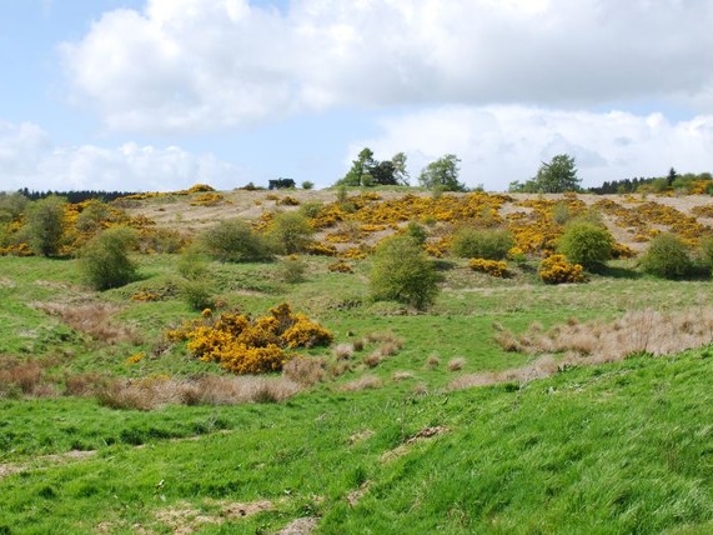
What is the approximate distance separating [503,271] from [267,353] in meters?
29.0

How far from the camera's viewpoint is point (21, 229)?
63761 mm

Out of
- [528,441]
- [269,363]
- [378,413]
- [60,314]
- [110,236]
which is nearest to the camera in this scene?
[528,441]

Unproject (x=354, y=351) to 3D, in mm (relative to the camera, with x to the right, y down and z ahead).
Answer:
(-124, 4076, 29534)

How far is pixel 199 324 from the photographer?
33.4m

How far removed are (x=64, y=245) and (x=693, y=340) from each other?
58773mm

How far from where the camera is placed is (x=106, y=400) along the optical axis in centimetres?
1890

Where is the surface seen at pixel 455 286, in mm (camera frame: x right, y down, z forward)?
(7824, 1539, 48662)

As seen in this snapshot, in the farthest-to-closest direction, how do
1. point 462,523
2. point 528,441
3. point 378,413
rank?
1. point 378,413
2. point 528,441
3. point 462,523

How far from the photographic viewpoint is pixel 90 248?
49.6m

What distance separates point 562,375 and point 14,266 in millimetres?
53359

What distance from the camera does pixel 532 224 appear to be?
72.4 m

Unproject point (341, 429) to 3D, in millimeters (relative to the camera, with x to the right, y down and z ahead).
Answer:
(-326, 3502, 13223)

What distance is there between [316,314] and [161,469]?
82.6 feet

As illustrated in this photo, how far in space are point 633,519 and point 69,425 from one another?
46.3ft

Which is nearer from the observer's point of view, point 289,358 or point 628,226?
point 289,358

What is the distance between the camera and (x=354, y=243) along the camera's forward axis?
68.4 m

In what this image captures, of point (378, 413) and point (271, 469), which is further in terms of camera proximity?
point (378, 413)

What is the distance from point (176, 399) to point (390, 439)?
10.6m

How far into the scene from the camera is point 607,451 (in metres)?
7.92

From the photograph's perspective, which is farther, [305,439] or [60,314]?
[60,314]

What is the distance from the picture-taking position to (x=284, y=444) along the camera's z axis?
43.0 ft

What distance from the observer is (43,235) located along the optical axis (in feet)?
198
